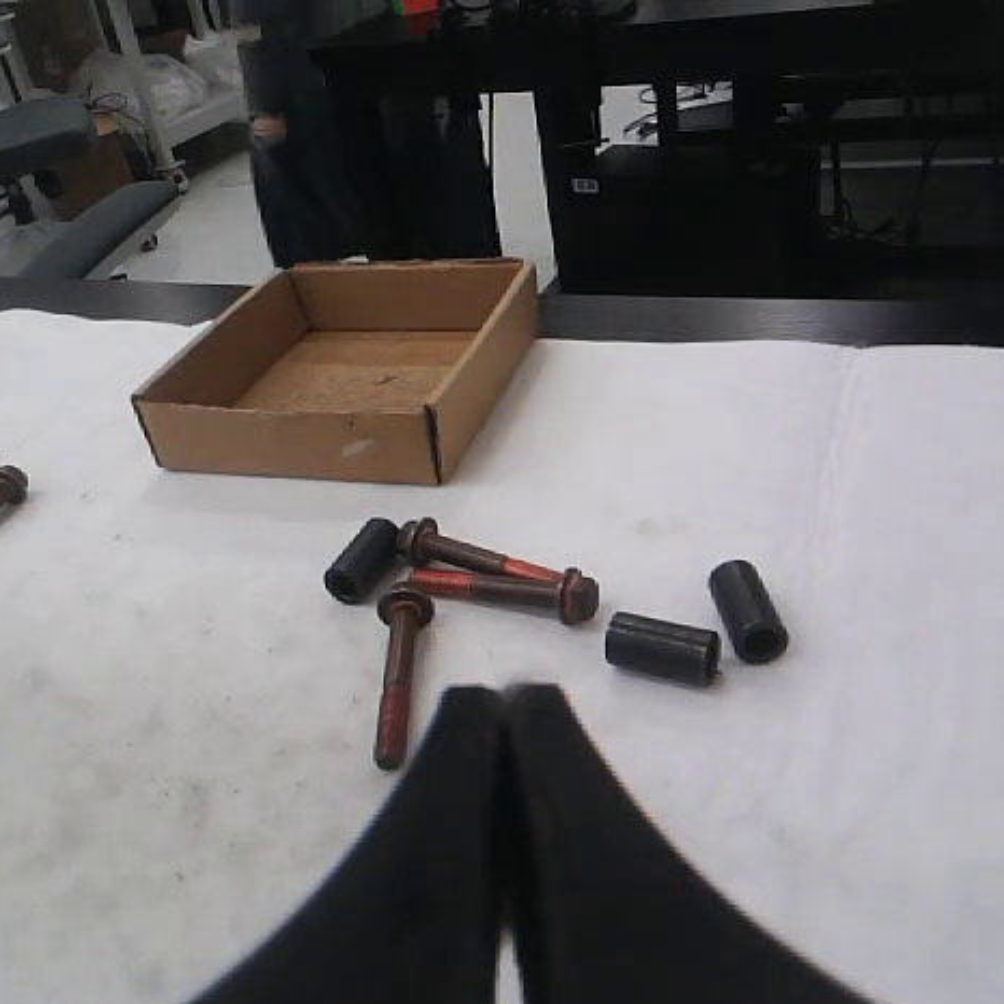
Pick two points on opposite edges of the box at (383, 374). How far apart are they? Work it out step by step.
Actual size ≈ 17.6 cm
Edge pixels: (146, 382), (515, 370)
Size in pixels = √((515 - 146)² + (382 - 370)²) = 369 px
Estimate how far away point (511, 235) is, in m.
2.666
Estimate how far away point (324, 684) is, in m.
0.366
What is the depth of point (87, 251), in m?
1.113
